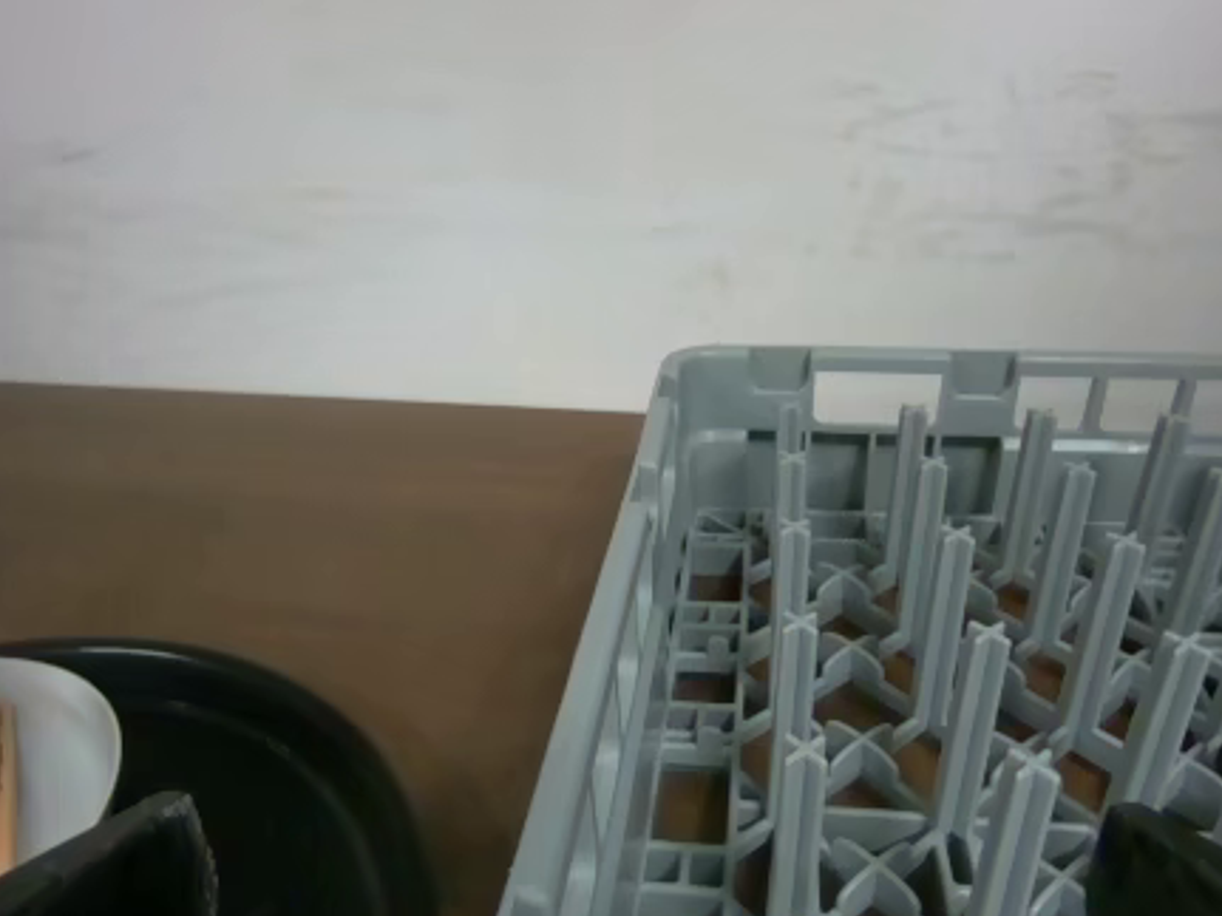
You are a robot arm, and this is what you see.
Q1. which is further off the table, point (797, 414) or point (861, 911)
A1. point (797, 414)

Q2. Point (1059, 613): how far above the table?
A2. 2.0 cm

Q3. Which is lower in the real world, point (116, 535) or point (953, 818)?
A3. point (116, 535)

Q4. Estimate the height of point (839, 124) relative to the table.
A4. 18.8 cm

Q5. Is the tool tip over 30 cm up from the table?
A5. no

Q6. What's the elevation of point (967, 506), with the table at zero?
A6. 2.3 cm

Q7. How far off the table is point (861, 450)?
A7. 4.9 cm

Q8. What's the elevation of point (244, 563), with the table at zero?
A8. 0.0 cm

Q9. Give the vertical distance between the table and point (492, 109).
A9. 19.8 cm

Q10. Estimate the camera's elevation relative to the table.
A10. 25.4 cm

